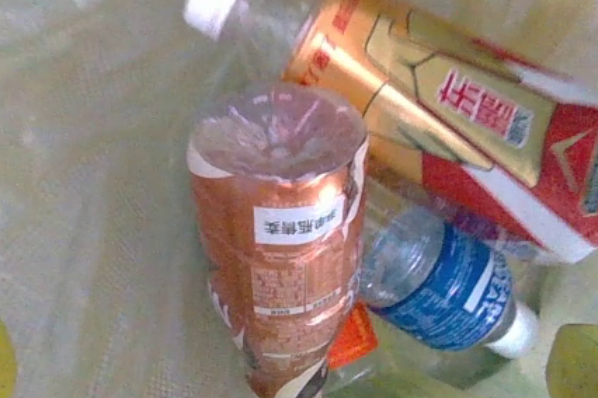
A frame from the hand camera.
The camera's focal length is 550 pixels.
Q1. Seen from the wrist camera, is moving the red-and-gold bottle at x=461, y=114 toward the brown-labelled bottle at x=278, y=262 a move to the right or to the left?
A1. left

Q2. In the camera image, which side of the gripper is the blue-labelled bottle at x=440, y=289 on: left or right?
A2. right

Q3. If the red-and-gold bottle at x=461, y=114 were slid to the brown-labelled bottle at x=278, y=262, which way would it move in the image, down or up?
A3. down

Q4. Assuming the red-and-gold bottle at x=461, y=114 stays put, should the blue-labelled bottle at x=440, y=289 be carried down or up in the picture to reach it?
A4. up

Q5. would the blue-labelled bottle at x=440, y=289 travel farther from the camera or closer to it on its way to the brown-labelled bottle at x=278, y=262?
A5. closer

